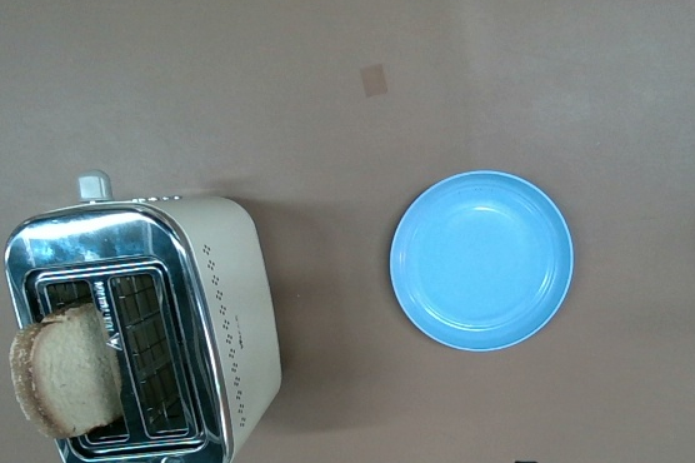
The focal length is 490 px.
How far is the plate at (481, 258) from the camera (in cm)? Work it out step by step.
Real size: about 19.9 cm
Opposite edges: (390, 261), (573, 261)
Size in the image = 573 - 390 = 183 px
Depth = focal length * real size / size in the image = 490 * 19.9 / 183 = 53.3 cm
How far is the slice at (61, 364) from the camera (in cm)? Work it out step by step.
Real size: about 9.6 cm
Opposite edges: (46, 317), (84, 432)
Size in the image = sqrt((84 - 46)^2 + (432 - 317)^2) = 121 px
Depth = focal length * real size / size in the image = 490 * 9.6 / 121 = 38.9 cm
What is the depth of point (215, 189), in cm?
53.8
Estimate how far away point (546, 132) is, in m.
0.518
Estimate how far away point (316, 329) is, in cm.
57.1
